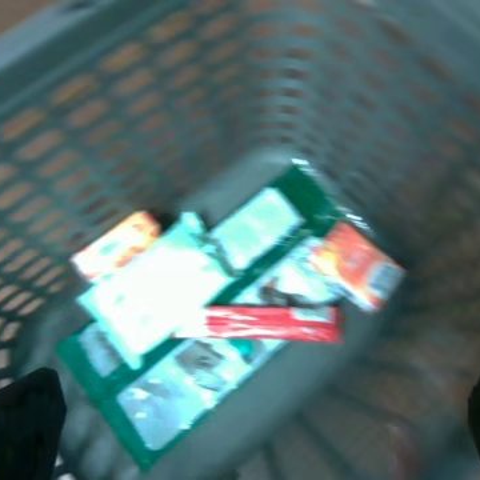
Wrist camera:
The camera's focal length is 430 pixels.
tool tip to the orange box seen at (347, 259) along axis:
29.3 cm
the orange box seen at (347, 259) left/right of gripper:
right
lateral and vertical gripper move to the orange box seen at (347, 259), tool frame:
right by 8.1 cm, then down by 12.6 cm
